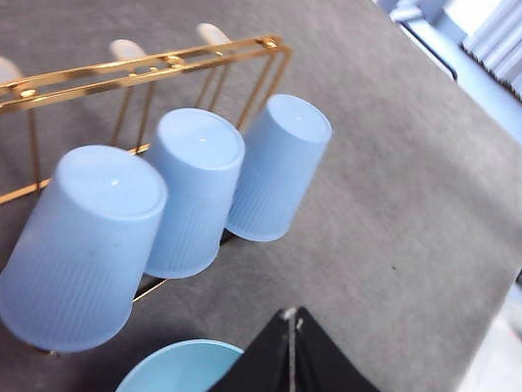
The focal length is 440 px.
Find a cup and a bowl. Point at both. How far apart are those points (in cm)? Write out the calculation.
Cup: at (67, 282), depth ≈ 24.5 cm
Bowl: at (172, 377), depth ≈ 30.9 cm
Difference in the image plane ≈ 8.6 cm
Depth difference = 30.9 - 24.5 = 6.4 cm
Distance = √(difference in the image plane² + depth difference²) = √(8.6² + 6.4²) = 10.7 cm
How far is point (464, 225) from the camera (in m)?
0.625
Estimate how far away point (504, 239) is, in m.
0.648
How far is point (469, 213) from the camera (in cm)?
64.7
